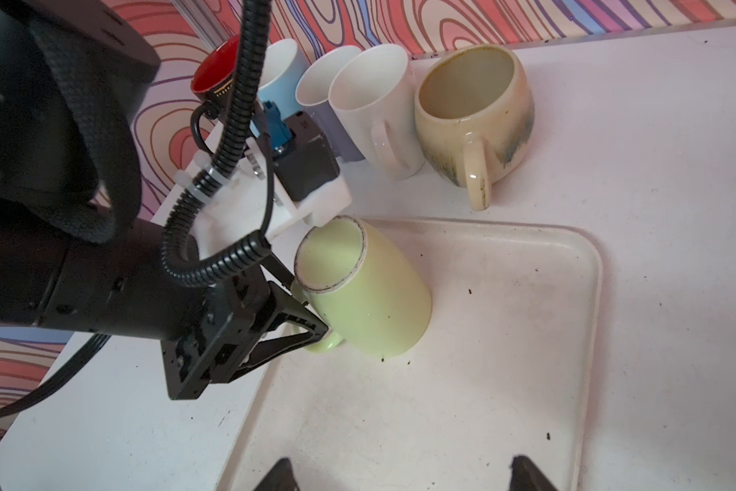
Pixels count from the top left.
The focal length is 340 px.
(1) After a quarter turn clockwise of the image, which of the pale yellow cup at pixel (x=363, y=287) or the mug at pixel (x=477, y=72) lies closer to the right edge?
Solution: the mug
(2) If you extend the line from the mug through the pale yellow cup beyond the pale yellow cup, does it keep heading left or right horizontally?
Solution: left
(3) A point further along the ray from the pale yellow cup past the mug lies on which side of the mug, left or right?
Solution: right
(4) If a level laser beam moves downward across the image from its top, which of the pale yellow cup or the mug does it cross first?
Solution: the mug
